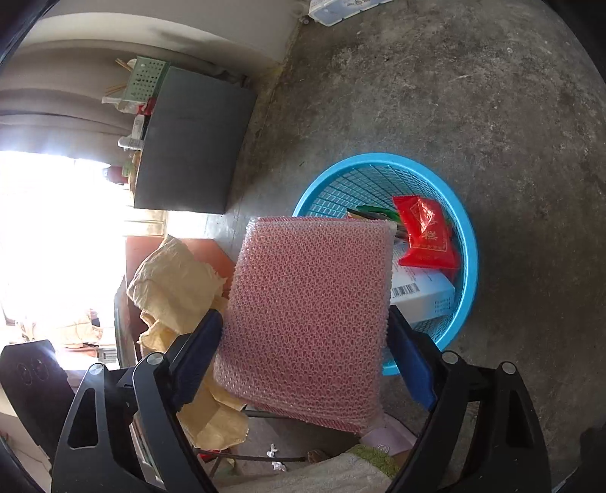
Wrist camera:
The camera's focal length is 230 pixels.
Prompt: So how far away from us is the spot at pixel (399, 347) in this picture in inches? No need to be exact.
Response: 3 inches

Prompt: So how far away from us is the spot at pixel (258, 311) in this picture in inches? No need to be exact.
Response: 4 inches

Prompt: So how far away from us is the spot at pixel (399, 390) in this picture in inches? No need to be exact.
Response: 15 inches

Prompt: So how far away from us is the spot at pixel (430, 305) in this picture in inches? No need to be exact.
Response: 7 inches

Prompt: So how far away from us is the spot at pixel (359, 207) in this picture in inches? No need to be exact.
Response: 12 inches

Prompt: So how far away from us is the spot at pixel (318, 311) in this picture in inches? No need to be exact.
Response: 4 inches

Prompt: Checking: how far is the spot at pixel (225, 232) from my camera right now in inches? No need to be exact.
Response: 37 inches

